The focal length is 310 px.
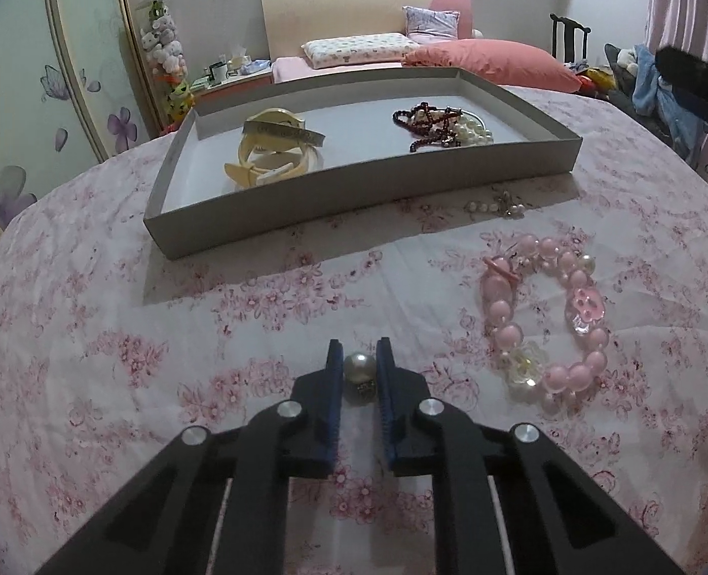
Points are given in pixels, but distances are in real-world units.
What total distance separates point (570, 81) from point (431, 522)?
1534 mm

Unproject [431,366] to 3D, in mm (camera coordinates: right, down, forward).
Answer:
(32, 33, 124)

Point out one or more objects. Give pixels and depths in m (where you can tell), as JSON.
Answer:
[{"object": "grey tray", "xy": [361, 186], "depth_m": 0.169}, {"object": "pink floral tablecloth", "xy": [107, 348], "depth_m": 0.133}, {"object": "white pearl bracelet", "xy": [477, 133]}]

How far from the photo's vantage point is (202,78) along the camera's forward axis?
4.758 ft

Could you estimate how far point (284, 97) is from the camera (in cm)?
28.1

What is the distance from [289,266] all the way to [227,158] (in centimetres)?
14.8

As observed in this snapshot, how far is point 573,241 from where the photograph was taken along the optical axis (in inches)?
6.35

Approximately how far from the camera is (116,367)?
0.126m

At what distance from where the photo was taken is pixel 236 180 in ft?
0.621

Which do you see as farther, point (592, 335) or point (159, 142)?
point (159, 142)

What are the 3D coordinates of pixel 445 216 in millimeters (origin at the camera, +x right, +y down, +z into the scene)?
(55, -42, 178)

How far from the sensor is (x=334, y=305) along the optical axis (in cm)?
14.5

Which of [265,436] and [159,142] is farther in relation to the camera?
[159,142]

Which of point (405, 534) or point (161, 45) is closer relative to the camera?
point (405, 534)

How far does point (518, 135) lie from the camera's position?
0.245m

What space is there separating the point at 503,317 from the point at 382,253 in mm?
70

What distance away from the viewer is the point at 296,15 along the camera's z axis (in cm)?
134.6

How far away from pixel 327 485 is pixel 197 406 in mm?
64
